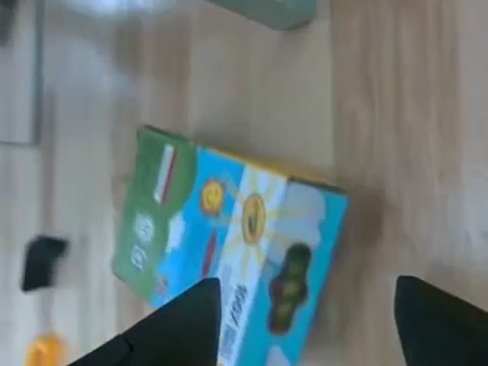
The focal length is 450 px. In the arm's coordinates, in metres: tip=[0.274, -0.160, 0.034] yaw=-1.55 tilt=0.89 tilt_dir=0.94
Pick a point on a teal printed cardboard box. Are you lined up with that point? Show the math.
Teal printed cardboard box: pixel (230, 221)
Where the gripper would land if lowered straight down: (408, 292)
Gap right in the picture ~ -0.050 m
Gap up in the picture ~ 0.025 m
Picture right, in the arm's axes = (cos(yaw), sin(yaw)) = (cos(-1.55), sin(-1.55)) = (0.021, -1.000)
Picture up, in the arm's axes = (-sin(yaw), cos(yaw)) = (1.000, 0.021)
Move = gap right * picture right + gap up * picture up = -0.050 * (0.021, -1.000) + 0.025 * (1.000, 0.021) = (0.024, 0.051) m
Target = tip + move = (0.274, -0.160) + (0.024, 0.051) = (0.298, -0.109) m
Length of the move = sqrt(0.024**2 + 0.051**2) = 0.056 m
Lined up (within 0.02 m)? 0.056 >= 0.02, so no
